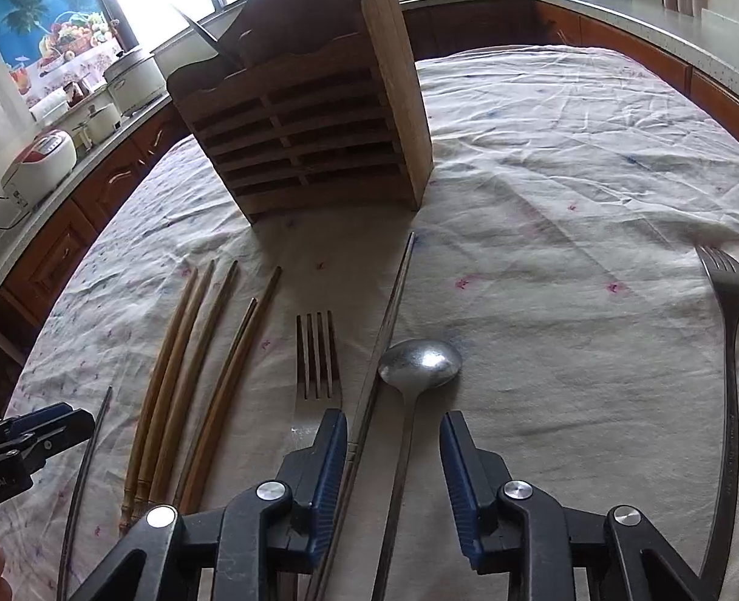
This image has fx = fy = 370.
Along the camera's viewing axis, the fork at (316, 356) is 6.8 in out.
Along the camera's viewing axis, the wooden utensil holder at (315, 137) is 8.4 in out.
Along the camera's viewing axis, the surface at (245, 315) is 8.4 in out.
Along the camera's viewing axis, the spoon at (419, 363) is 5.9 in out.
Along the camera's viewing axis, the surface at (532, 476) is 4.5 in out.
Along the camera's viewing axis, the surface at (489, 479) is 3.2 in out.
